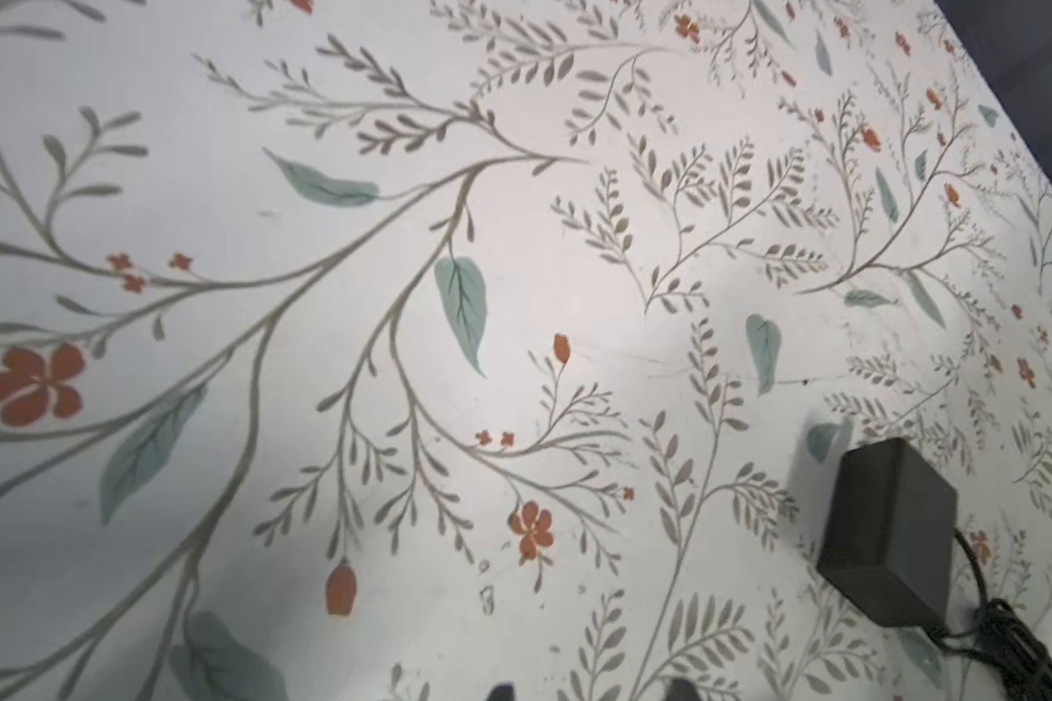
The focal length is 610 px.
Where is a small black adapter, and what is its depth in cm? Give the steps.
Location: (895, 505)
Opposite edges: (826, 527), (951, 538)
Apparent span = √((951 − 826)² + (538 − 527)²) = 125 px
Actual span ≈ 4.2 cm
Distance = focal length × actual span / apparent span = 610 × 4.2 / 125 = 20.5 cm
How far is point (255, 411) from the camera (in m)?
0.136
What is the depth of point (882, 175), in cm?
32.8
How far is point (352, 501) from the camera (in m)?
0.140
